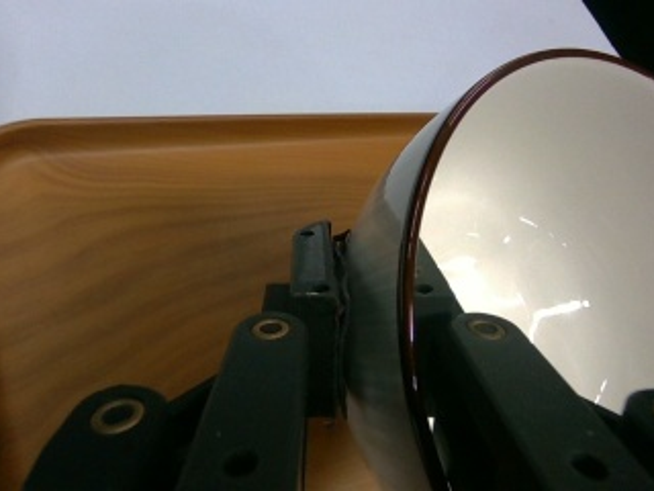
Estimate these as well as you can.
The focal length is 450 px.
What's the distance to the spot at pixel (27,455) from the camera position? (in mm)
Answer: roughly 122 millimetres
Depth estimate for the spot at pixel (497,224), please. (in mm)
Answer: roughly 124 millimetres
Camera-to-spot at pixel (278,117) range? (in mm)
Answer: roughly 204 millimetres
